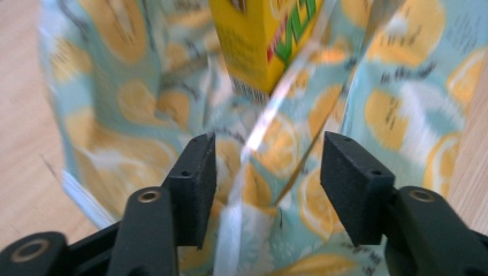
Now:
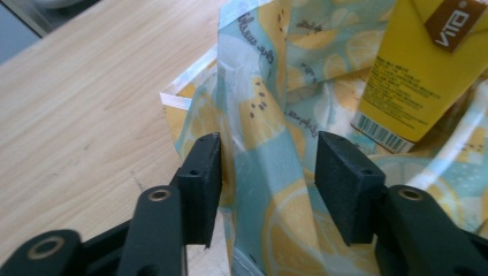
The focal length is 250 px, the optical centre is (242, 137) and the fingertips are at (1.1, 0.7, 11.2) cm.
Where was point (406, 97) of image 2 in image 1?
[244, 54]
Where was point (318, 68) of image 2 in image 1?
[199, 43]
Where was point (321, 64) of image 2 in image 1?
[202, 40]
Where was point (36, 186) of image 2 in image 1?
out of view
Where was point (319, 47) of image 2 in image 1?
[199, 25]
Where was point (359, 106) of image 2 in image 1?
[227, 69]
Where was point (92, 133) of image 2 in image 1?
[2, 126]
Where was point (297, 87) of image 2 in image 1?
[184, 62]
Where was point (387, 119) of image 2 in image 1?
[244, 76]
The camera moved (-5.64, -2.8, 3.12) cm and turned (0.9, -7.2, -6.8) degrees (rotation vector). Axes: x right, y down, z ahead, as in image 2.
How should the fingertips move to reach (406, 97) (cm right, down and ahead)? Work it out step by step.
Match in image 1: (244, 54)
Lens distortion: small
Without the rotation = (244, 54) rotated by (-0.9, 7.2, 6.8) degrees = (285, 60)
Disparity in x = 285 - 406 = -121 px
Pixels from centre = 285 - 242 = 43 px
Depth = (focal length * move right - pixels from centre * move ahead) / disparity = (250 * (-5.64) - 43 * 3.12) / (-121) = (-1410 - 134.16) / (-121) = -1544.16 / (-121) = 12.8 cm
Right of the camera = (x - centre x) * depth / focal length = (406 - 242) * 12.8 / 250 = 8.4 cm
Down from the camera = (y - centre y) * depth / focal length = (97 - 137) * 12.8 / 250 = -2.0 cm
From the fingertips = (right, down, depth) - fingertips = (8.4, -2.0, 12.8) - (1.1, 0.7, 11.2) = (7.3, -2.7, 1.6) cm
Between the fingers? no
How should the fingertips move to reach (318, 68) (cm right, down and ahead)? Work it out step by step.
Match in image 1: (199, 43)
Lens distortion: small
Without the rotation = (199, 43) rotated by (-0.9, 7.2, 6.8) degrees = (242, 46)
Disparity in x = 242 - 318 = -76 px
Pixels from centre = 242 - 242 = 0 px
Depth = (focal length * move right - pixels from centre * move ahead) / disparity = (250 * (-5.64) - 0 * 3.12) / (-76) = (-1410 - 0) / (-76) = -1410 / (-76) = 18.6 cm
Right of the camera = (x - centre x) * depth / focal length = (318 - 242) * 18.6 / 250 = 5.7 cm
Down from the camera = (y - centre y) * depth / focal length = (68 - 137) * 18.6 / 250 = -5.1 cm
From the fingertips = (right, down, depth) - fingertips = (5.7, -5.1, 18.6) - (1.1, 0.7, 11.2) = (4.6, -5.8, 7.4) cm
Between the fingers? no
